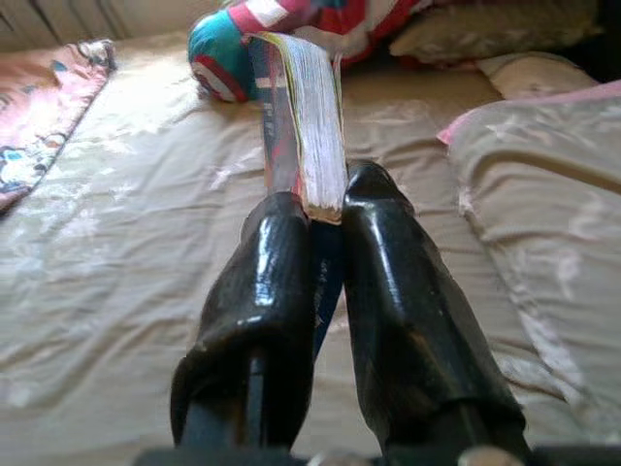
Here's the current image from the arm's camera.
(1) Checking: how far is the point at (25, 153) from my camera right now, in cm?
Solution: 85.2 cm
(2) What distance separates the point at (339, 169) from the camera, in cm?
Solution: 8.7 cm
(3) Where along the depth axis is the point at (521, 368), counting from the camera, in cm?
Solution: 40.2 cm
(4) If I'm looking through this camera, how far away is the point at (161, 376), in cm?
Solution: 46.4 cm
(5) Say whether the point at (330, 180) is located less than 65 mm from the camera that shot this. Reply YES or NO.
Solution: NO
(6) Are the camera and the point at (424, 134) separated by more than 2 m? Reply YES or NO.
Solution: NO
